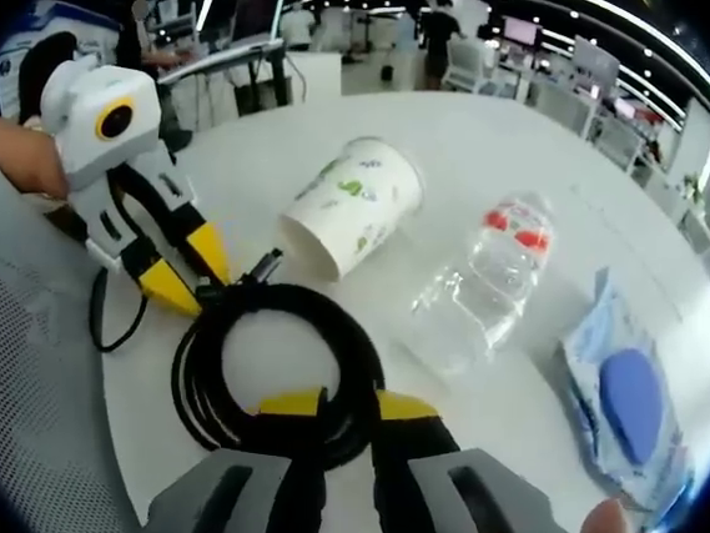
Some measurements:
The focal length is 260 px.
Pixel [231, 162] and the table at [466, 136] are thirty-five centimetres apart.
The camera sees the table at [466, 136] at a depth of thirty-seven centimetres.
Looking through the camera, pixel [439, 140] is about thirty-four centimetres away.
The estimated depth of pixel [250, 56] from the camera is thirty-nine centimetres.
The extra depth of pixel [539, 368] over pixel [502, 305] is two centimetres.
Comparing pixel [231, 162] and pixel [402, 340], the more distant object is pixel [231, 162].
